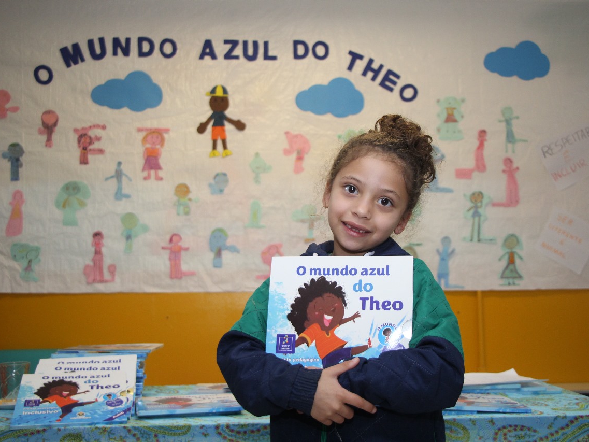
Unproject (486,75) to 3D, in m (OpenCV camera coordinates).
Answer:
(0.91, -0.69, 2.67)

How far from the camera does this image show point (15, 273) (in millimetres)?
2542

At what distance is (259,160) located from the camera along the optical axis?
260cm

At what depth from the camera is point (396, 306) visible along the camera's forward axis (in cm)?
96

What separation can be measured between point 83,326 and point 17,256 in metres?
0.42

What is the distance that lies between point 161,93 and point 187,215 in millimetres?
571

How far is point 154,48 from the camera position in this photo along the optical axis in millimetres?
2628

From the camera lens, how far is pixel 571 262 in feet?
8.64

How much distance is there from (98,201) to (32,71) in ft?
2.17

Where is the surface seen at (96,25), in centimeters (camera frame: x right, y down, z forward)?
(-91, -89, 262)

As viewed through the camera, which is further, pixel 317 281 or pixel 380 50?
pixel 380 50

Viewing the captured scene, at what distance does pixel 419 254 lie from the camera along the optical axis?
260cm

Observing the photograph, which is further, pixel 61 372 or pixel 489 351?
pixel 489 351

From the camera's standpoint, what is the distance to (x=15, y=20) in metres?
2.60

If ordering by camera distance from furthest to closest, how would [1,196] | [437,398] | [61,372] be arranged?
[1,196] → [61,372] → [437,398]

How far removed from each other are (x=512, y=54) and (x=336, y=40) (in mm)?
839

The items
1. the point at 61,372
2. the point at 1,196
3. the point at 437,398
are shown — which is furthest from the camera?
the point at 1,196

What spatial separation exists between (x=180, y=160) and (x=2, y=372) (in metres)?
1.28

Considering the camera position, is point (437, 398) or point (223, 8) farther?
point (223, 8)

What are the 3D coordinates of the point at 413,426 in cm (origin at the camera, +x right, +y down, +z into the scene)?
(20, 34, 95)

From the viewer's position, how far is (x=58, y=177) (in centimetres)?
256

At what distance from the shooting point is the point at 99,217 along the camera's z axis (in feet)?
8.44

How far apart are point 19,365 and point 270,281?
916mm
